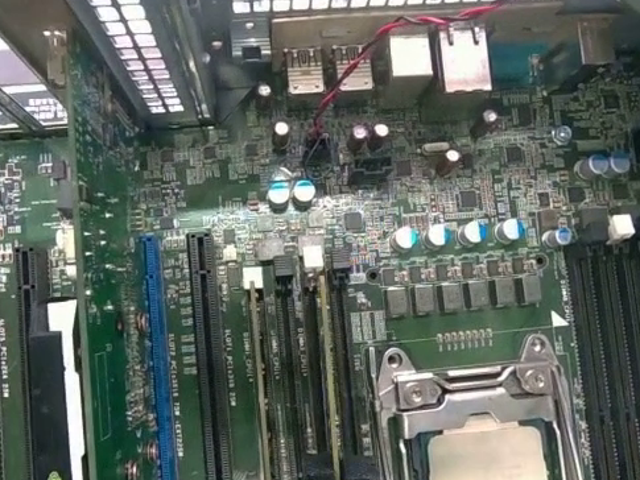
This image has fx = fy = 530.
Seen from the camera, point (374, 11) lies at a depth of 17.5cm.
As for point (628, 396) and point (149, 479), the farther away is point (628, 396).
Measured point to point, the processor socket at (484, 430) and point (239, 86) are 15.6cm apart.
The direct distance between point (93, 128) and point (149, 479) works out to 10.5cm.
The z-distance from the camera to the processor socket at (484, 430) is 18.6cm.
The distance from the camera to point (445, 377) is 19.1cm.
A straight line from point (628, 396) to point (445, 377) would be 7.2cm long.
Weighing point (239, 86) against point (93, 128) for camera distance, the nearer is point (93, 128).
